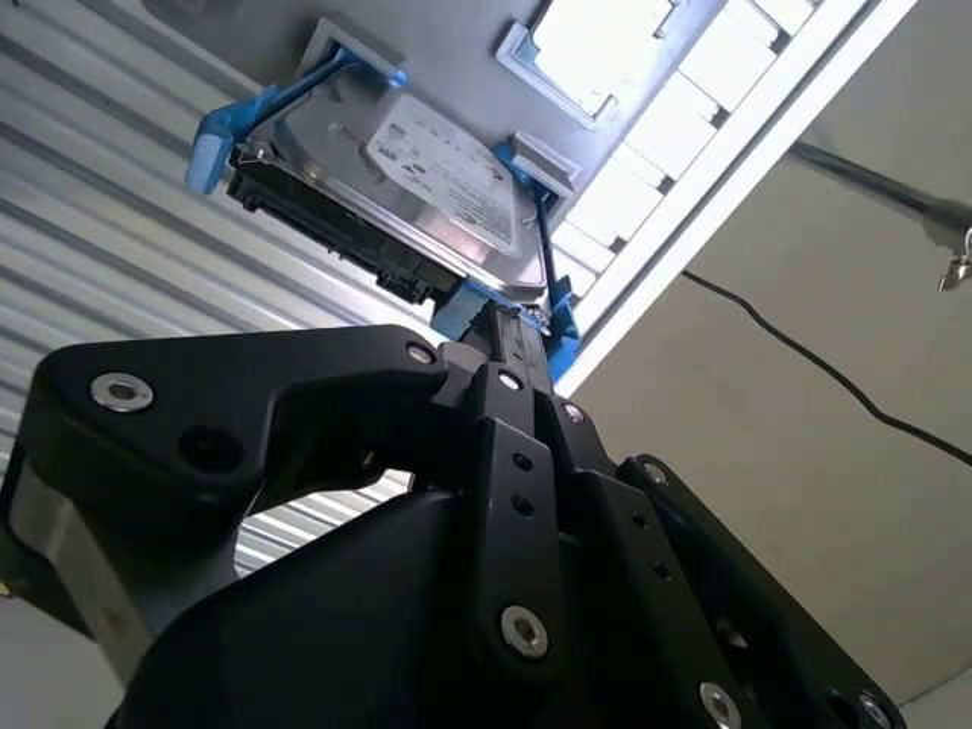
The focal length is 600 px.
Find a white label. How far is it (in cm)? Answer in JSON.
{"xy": [436, 160], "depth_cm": 21.9}
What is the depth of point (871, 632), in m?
1.918
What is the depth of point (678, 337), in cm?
129.4
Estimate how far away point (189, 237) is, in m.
0.322
